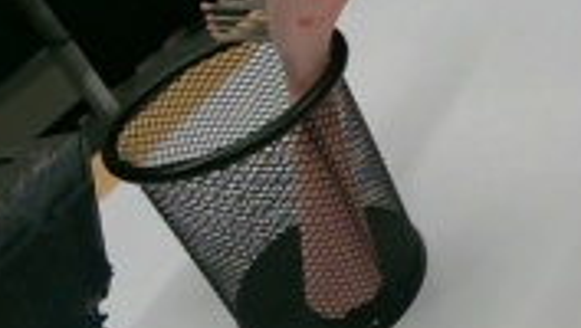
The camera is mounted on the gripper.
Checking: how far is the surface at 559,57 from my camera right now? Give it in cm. That's 35.6 cm.
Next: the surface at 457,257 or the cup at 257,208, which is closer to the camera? It's the cup at 257,208.
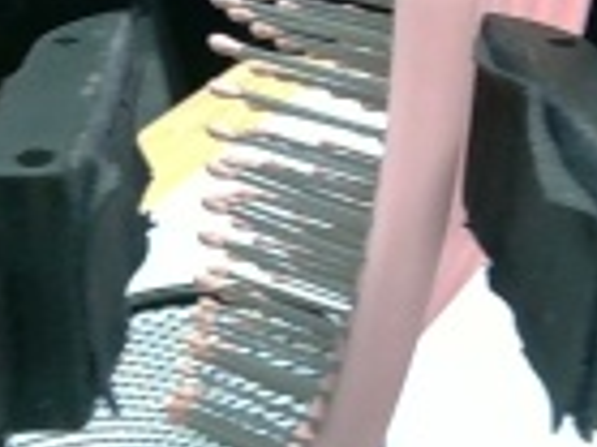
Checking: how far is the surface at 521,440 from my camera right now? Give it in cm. That's 29.0 cm.
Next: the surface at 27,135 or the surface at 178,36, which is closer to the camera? It's the surface at 27,135.
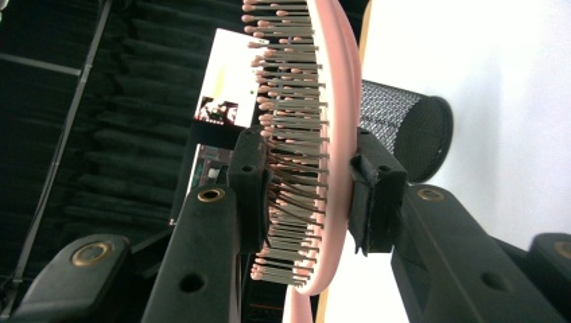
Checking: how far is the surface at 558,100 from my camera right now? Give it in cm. That's 15.6 cm.
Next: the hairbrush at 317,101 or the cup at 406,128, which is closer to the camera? It's the hairbrush.
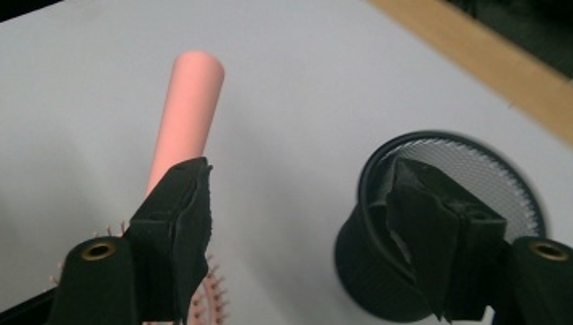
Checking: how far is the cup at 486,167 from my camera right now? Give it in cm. That's 19.2 cm.
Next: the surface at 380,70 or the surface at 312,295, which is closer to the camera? It's the surface at 312,295.
